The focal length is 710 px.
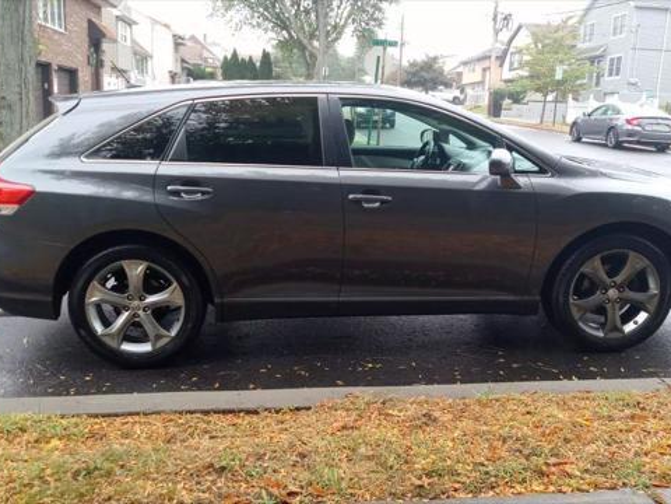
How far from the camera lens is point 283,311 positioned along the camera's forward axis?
4420 millimetres

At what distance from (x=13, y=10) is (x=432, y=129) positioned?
9.50 m

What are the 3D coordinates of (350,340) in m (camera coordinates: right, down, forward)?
(0.10, 0.62, 4.95)

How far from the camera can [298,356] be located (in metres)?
4.67

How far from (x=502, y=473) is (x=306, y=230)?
1.96m

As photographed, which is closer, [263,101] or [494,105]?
[263,101]

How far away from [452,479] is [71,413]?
1.95m

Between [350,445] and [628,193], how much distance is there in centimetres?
261

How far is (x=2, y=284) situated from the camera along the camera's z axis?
4.23m

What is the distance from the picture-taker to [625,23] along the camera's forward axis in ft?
141

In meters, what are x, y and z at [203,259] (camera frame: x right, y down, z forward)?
(-0.79, 0.05, 4.27)

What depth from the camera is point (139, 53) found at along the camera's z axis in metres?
45.9

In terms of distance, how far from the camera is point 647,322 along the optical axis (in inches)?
183

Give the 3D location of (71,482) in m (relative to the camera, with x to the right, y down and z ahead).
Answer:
(-1.00, 0.87, 2.69)

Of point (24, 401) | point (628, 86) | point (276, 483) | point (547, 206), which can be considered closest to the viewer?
point (276, 483)

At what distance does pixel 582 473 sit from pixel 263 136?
2625 mm

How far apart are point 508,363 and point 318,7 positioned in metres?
34.4

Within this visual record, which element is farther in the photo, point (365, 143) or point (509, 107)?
point (509, 107)

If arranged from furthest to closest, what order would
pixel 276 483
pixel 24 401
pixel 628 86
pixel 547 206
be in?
pixel 628 86 → pixel 547 206 → pixel 24 401 → pixel 276 483

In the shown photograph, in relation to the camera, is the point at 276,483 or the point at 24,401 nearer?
the point at 276,483

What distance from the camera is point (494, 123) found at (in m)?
4.54

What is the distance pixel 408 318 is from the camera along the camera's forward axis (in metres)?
5.44

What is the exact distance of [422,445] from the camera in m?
3.03
